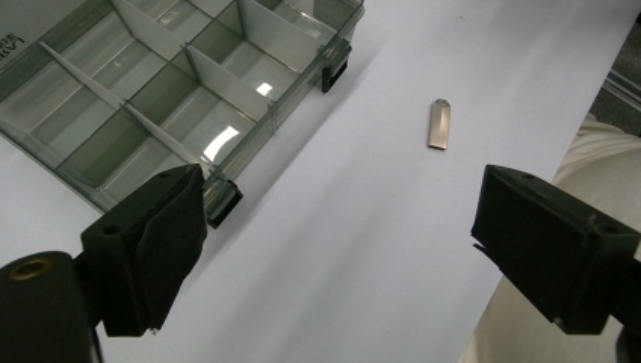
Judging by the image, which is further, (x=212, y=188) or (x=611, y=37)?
(x=611, y=37)

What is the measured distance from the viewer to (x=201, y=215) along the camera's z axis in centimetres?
9.2

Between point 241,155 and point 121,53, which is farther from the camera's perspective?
point 121,53

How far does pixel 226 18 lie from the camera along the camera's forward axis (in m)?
0.207

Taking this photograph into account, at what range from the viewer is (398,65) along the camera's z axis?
248 millimetres

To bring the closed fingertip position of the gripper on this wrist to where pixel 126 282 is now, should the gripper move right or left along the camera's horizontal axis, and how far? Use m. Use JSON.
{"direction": "left", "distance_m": 0.048}

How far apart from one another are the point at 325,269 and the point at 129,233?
15.0 centimetres

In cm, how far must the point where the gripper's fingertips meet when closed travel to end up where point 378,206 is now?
10.6

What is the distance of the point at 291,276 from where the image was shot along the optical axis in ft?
0.650

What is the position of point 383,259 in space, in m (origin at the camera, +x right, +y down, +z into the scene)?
(0.039, 0.049, 0.206)

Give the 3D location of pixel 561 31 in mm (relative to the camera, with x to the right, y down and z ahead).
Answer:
(203, -127, 275)

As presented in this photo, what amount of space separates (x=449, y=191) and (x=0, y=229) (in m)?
0.278

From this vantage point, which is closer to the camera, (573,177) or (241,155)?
(241,155)

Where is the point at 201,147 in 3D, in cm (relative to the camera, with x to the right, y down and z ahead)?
(-7.8, -2.3, 21.5)

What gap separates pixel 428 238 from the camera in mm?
213

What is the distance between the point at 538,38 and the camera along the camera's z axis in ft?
0.885

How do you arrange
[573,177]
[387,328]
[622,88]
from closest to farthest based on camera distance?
[387,328] < [573,177] < [622,88]

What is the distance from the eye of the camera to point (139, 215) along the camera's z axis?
0.227ft

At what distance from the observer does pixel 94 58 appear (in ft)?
0.736

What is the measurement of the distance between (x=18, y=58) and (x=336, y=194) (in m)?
0.194

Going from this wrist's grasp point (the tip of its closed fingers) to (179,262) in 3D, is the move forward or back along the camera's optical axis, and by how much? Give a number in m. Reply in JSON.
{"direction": "back", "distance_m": 0.033}

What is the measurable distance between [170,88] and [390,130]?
14.7cm

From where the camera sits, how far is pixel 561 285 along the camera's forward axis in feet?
0.231

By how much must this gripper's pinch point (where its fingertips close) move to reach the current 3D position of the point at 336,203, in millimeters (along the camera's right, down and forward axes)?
(1, 7, 100)

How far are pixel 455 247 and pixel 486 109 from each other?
10.8 centimetres

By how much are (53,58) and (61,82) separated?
0.030 metres

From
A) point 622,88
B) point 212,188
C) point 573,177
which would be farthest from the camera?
point 622,88
